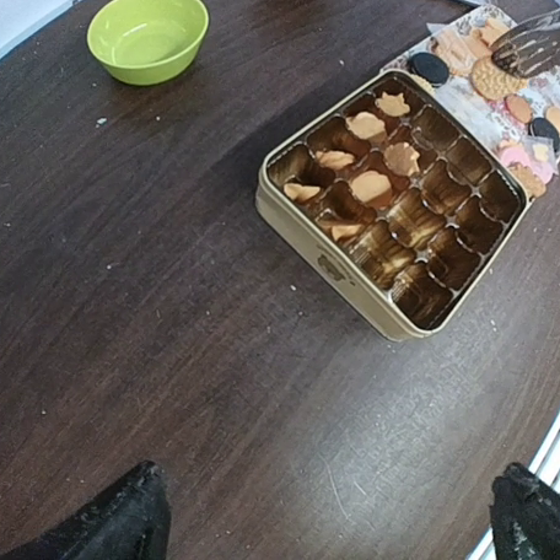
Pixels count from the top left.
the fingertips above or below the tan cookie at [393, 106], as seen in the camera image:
below
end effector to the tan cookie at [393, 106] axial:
32.3 cm
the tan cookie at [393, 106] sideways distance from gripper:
5.7 cm to the right
